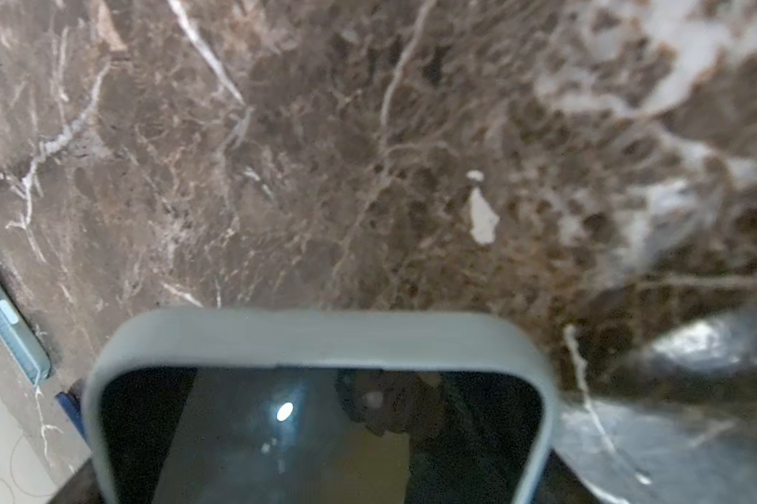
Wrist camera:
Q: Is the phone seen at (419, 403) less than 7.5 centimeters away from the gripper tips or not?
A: yes
